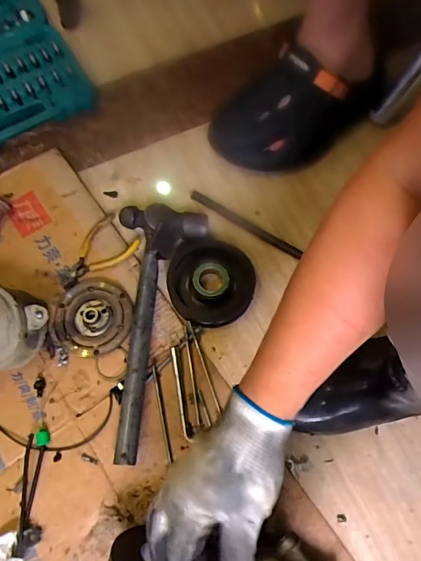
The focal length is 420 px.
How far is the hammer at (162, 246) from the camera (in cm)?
51.9
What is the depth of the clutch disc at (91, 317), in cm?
52.6
